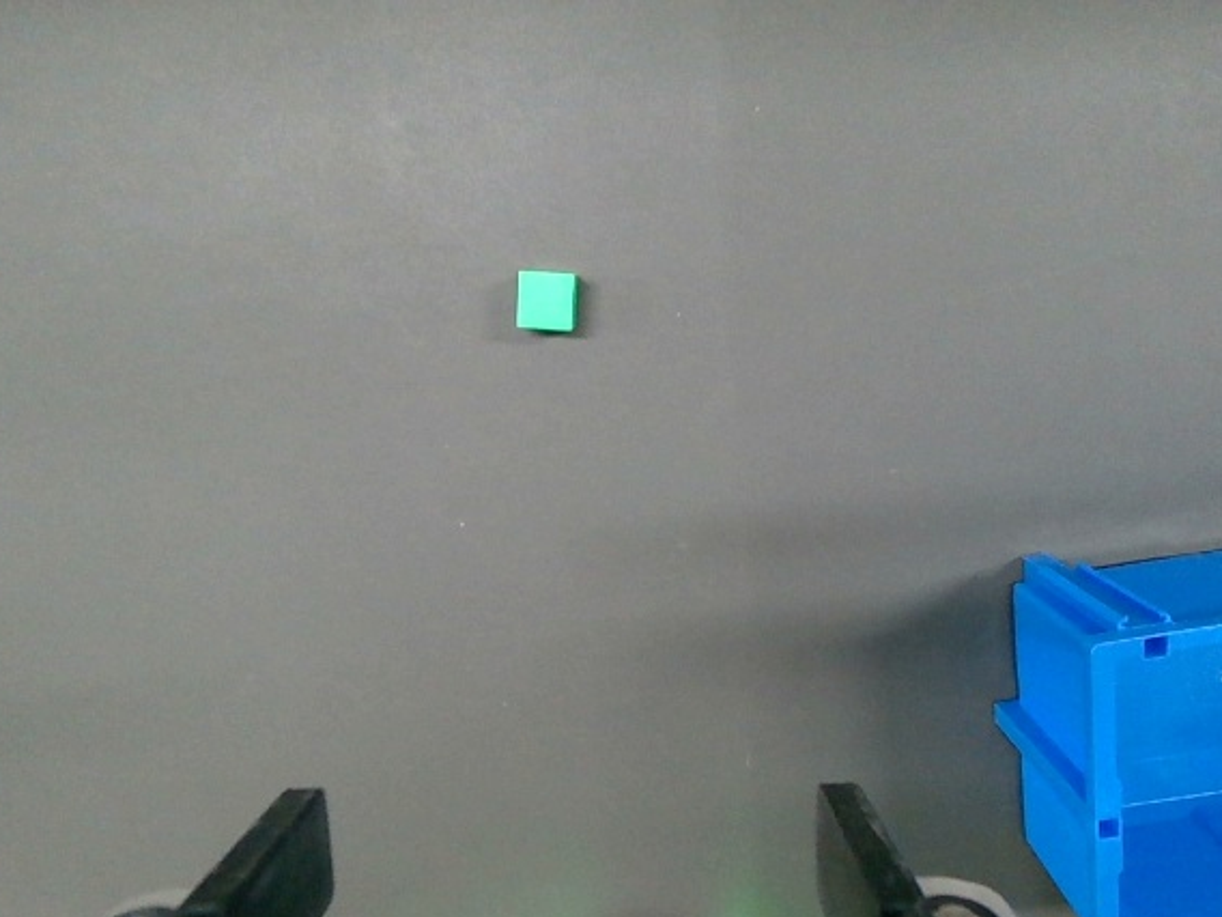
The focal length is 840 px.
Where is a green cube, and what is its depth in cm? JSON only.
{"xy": [547, 295], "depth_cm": 54.2}
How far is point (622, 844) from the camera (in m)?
0.66
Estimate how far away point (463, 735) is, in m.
0.64
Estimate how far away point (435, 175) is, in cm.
54.1
